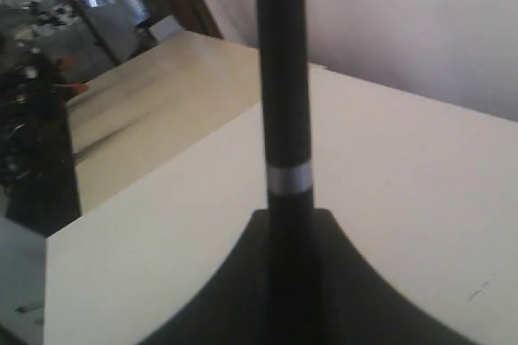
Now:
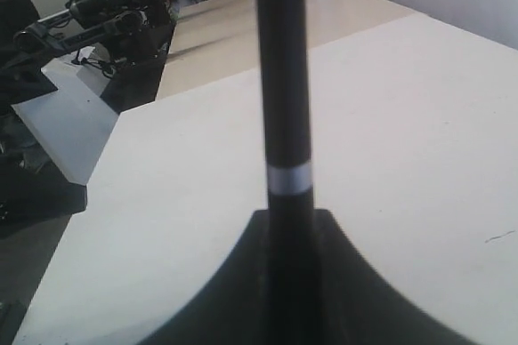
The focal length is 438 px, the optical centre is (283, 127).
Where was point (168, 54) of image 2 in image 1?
[74, 154]
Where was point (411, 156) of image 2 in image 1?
[373, 224]
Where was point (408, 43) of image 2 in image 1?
[322, 100]
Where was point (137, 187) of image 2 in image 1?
[106, 329]
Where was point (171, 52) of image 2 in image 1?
[76, 151]
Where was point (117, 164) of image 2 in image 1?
[71, 306]
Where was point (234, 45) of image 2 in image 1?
[147, 130]
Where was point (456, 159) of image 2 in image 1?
[411, 218]
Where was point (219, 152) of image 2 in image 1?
[182, 263]
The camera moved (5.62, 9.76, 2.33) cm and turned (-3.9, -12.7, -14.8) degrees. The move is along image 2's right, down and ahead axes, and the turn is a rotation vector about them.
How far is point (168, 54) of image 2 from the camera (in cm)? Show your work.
In image 1: (74, 154)
Lens distortion: small
Corrected for the turn = (74, 154) rotated by (3.9, 12.7, 14.8) degrees = (186, 85)
Shift in y = 85 - 54 = 31 px
Pixels from centre = 85 - 127 = -42 px
Depth = (focal length * move down - pixels from centre * move ahead) / shift = (438 * 9.76 - (-42) * 2.33) / 31 = (4274.88 - (-97.86)) / 31 = 4372.74 / 31 = 141.1 cm
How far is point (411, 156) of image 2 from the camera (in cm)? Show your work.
In image 1: (373, 224)
Lens distortion: small
Corrected for the turn = (373, 224) rotated by (3.9, 12.7, 14.8) degrees = (451, 232)
Shift in y = 232 - 156 = 76 px
Pixels from centre = 232 - 127 = 105 px
Depth = (focal length * move down - pixels from centre * move ahead) / shift = (438 * 9.76 - 105 * 2.33) / 76 = (4274.88 - 244.65) / 76 = 4030.23 / 76 = 53.0 cm
